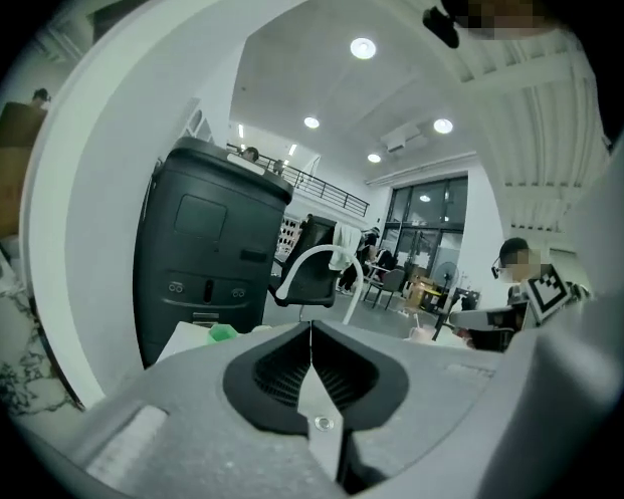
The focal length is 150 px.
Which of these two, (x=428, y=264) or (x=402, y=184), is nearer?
(x=428, y=264)

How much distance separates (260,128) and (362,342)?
6.696 metres

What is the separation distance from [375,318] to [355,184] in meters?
5.979

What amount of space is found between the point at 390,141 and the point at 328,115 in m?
2.262

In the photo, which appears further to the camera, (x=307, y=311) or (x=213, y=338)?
(x=307, y=311)

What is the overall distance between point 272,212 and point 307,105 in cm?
524.5

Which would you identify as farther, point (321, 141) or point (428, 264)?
point (321, 141)

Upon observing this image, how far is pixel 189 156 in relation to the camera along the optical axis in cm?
34.3

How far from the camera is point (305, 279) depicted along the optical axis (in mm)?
1013

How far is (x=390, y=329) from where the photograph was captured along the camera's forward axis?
1890mm

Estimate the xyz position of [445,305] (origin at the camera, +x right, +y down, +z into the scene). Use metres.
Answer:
(3.642, 1.557, 3.226)

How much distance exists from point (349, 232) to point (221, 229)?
2.209 feet

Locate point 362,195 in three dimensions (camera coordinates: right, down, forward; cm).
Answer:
(235.2, -254.0, 666.7)

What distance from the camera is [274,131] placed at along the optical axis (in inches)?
185.61

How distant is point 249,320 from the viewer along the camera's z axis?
62.6 cm

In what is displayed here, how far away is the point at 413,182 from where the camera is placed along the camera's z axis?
16.048 ft

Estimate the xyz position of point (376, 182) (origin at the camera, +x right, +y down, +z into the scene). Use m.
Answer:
(2.877, -3.008, 6.141)

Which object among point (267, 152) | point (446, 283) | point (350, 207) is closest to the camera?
point (446, 283)

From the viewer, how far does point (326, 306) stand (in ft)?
3.724

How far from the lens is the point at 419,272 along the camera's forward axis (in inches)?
174.50

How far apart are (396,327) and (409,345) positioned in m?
2.558

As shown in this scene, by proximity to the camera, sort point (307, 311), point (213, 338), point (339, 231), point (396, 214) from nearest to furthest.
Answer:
point (213, 338) < point (339, 231) < point (307, 311) < point (396, 214)

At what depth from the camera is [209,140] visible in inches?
62.70
